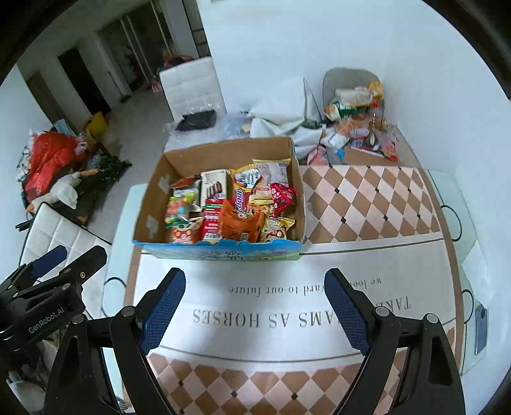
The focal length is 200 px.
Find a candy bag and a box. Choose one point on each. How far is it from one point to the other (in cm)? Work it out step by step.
Candy bag: pixel (236, 225), depth ≈ 35.7 cm
Box: pixel (176, 164), depth ≈ 47.4 cm
Difference in the image plane ≈ 22.6 cm
Depth difference = 47.4 - 35.7 = 11.7 cm
Total distance = sqrt(difference in the image plane^2 + depth difference^2) = sqrt(22.6^2 + 11.7^2) = 25.4 cm
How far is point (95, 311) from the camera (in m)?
0.63
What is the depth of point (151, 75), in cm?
262.3
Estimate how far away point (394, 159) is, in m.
0.76
